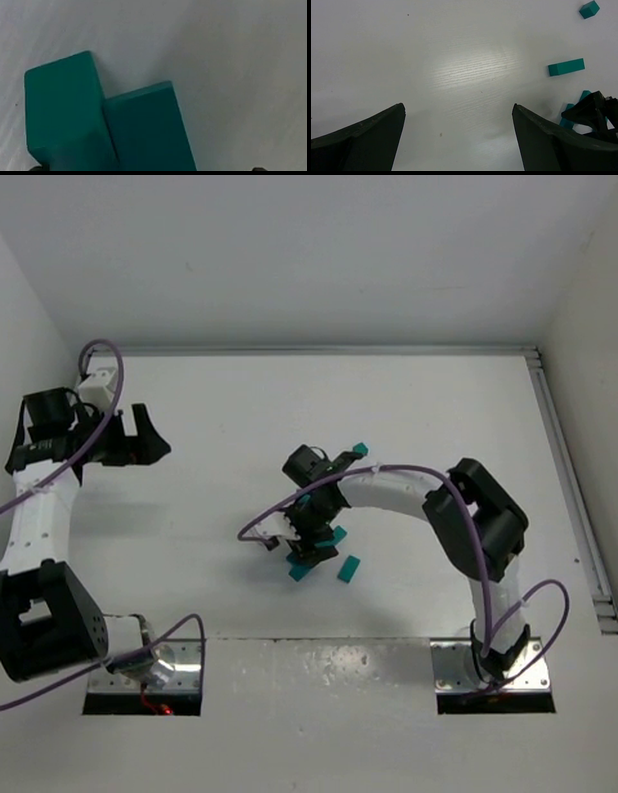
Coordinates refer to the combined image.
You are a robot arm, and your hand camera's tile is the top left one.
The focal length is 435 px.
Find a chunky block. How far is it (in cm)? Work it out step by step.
Pixel: (68, 117)
Endpoints: (27, 131), (104, 113)
Size in the image = √((104 - 27)² + (131 - 113)²) = 79 px
Physical size ≈ 2.6 cm
Depth = focal length · physical size / size in the image = 435 · 2.6 / 79 = 14.3 cm
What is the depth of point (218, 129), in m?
0.160
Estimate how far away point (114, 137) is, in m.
0.147
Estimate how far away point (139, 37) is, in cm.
15.2
